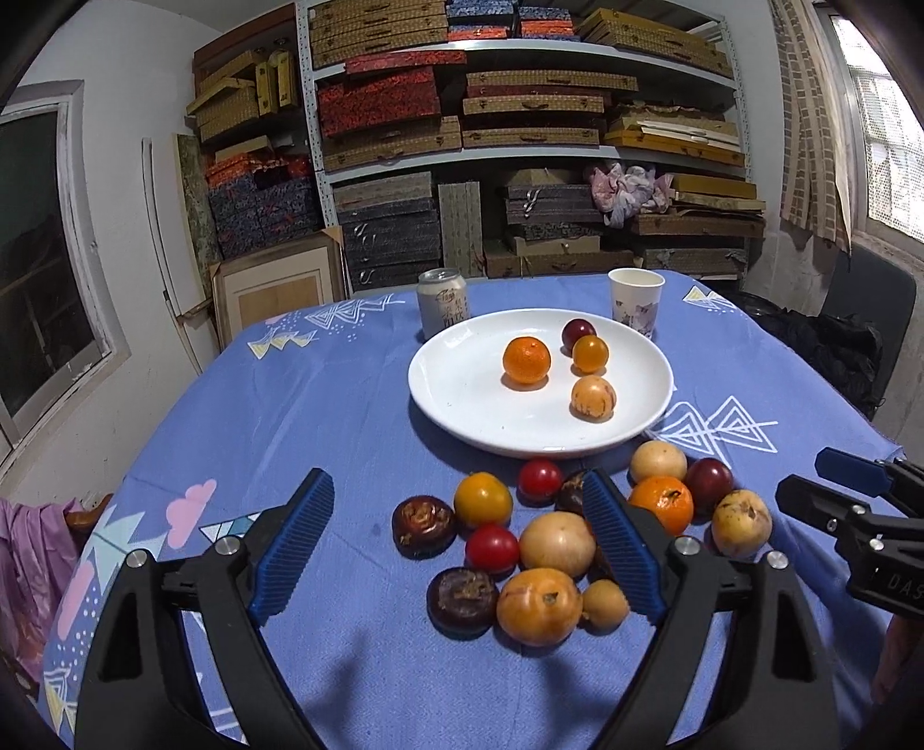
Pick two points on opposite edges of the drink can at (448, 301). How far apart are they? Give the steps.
Actual span ~ 6.1 cm
Edges: (419, 306), (468, 298)
Apparent span = sqrt((468 - 419)**2 + (306 - 298)**2) = 50 px
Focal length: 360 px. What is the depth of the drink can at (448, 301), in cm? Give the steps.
Distance from the camera = focal length * actual span / apparent span = 360 * 6.1 / 50 = 43.9 cm
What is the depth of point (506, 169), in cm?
123.4
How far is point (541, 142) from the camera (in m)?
1.072
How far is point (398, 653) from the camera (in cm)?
15.2
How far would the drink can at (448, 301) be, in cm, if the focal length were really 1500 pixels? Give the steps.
Distance from the camera = focal length * actual span / apparent span = 1500 * 6.1 / 50 = 183.0 cm
